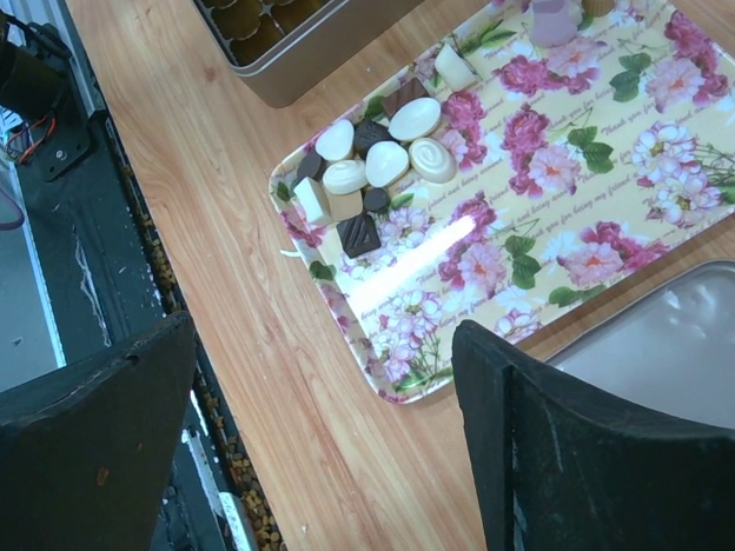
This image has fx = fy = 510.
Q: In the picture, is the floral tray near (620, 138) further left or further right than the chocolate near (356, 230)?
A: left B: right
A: B
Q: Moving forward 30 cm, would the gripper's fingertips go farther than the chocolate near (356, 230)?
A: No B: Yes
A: B
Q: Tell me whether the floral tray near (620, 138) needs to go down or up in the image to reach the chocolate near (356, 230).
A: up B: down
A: B
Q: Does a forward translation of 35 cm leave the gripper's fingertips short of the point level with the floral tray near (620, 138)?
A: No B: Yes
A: A
